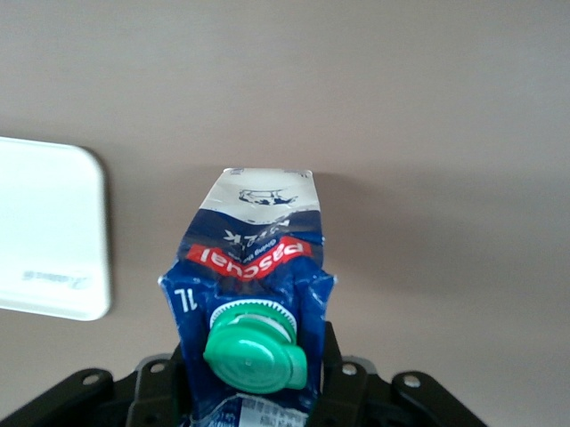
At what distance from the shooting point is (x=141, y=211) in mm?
389

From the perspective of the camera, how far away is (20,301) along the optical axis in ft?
1.418

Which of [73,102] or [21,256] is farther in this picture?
[21,256]

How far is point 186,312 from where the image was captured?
0.405 ft

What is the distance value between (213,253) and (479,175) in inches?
11.92

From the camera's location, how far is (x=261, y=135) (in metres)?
0.351

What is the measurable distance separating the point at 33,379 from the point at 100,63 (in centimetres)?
43.9

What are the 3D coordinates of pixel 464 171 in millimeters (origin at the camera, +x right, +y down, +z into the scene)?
(176, -43, 341)

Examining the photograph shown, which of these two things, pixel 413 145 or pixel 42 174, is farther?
pixel 42 174

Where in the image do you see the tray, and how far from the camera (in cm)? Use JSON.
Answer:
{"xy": [49, 227], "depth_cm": 39.5}

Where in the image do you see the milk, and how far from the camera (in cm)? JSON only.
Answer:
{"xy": [254, 294], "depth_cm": 12.1}

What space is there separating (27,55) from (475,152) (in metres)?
0.463

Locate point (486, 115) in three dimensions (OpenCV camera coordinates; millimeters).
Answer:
(189, -95, 324)

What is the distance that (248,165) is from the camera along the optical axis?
36.2cm

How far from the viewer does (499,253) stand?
361 mm

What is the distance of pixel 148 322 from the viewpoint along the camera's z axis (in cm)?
43.2

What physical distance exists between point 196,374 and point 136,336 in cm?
36.8

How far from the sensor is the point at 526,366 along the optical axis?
39.5cm

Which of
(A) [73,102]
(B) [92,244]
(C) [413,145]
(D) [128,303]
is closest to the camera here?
(C) [413,145]
